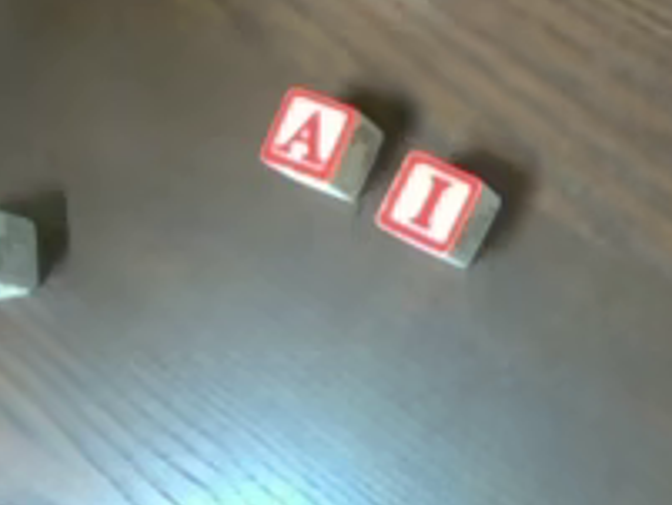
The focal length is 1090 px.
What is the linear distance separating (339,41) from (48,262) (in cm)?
14.9

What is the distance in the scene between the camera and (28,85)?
494mm

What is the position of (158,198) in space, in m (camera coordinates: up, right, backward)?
(0.022, -0.069, -0.460)

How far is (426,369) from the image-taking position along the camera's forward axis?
406mm

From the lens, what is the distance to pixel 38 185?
1.583ft

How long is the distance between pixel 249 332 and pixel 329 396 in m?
0.042

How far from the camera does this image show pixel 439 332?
40.7 centimetres

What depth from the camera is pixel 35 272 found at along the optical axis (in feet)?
1.552

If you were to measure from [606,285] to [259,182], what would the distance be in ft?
0.479

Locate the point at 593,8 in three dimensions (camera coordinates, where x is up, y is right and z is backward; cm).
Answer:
(9.4, 9.9, -40.6)

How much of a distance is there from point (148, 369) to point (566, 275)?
169 millimetres

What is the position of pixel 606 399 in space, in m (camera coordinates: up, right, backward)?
(-0.053, 0.097, -0.379)

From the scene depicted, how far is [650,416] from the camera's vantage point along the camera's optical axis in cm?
37.3

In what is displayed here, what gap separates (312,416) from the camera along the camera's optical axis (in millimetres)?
420

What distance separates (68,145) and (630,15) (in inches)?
9.41

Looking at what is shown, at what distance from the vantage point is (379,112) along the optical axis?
1.416 ft

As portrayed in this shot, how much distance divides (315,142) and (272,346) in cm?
8.2

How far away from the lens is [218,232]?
448mm
